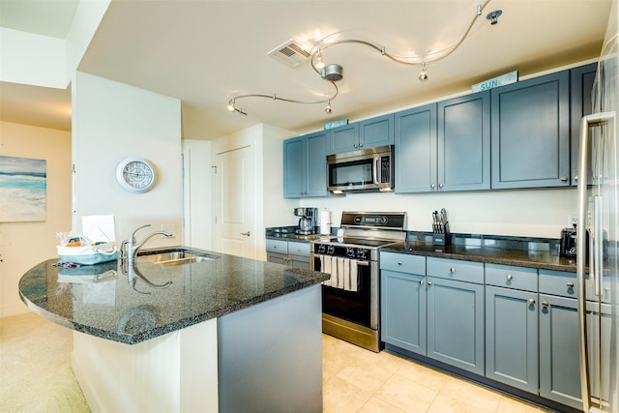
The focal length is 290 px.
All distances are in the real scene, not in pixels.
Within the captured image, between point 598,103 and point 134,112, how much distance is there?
3000 millimetres

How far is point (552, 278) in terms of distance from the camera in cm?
172

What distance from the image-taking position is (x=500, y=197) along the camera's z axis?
2.42 m

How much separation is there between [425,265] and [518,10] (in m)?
1.67

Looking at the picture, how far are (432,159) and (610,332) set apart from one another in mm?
1818

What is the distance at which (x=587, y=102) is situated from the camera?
183 cm

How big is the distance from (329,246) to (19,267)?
3.77 meters

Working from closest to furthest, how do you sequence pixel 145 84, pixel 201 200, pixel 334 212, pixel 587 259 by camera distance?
pixel 587 259 → pixel 145 84 → pixel 334 212 → pixel 201 200

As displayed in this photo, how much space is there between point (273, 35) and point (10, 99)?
8.99 ft

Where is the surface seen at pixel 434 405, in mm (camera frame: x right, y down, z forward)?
(807, 1284, 1839)

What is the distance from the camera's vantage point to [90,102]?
2205 mm

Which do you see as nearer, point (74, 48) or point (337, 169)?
point (74, 48)

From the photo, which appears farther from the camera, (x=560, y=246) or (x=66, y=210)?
(x=66, y=210)

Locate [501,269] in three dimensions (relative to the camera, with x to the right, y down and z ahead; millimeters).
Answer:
(1272, 417, 1892)

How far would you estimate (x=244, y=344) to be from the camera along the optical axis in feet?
3.71

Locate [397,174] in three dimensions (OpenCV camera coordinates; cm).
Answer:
(84, -31, 274)

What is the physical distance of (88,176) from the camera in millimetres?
2209

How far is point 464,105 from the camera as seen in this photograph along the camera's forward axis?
2.31 m

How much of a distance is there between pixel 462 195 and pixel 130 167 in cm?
293

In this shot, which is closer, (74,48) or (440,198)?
(74,48)

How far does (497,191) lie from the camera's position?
2404mm

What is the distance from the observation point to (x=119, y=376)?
52.1 inches

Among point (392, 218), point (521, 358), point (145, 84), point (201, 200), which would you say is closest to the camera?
point (521, 358)
